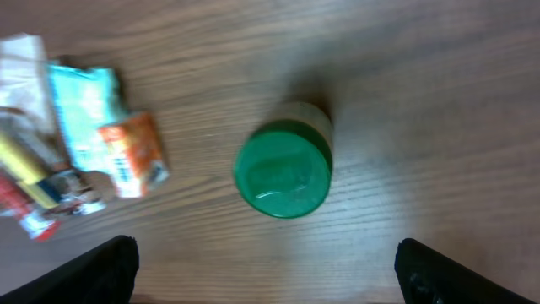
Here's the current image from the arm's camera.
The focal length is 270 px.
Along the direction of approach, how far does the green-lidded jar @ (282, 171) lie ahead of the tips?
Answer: Approx. 0.075 meters.
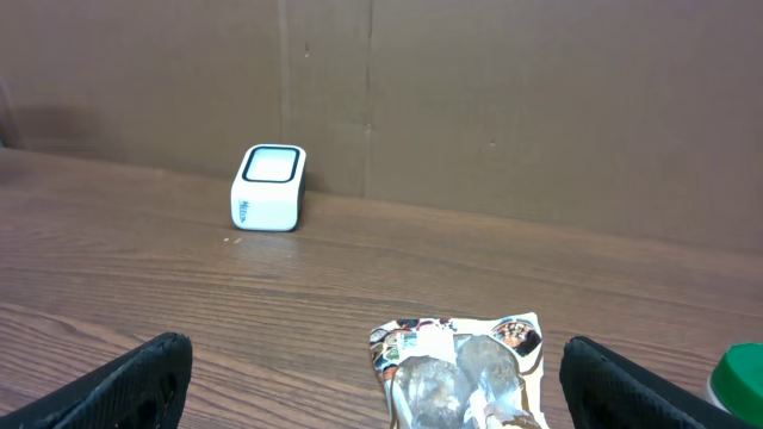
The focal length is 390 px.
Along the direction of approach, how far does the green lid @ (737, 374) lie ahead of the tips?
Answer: Approx. 0.103 meters.
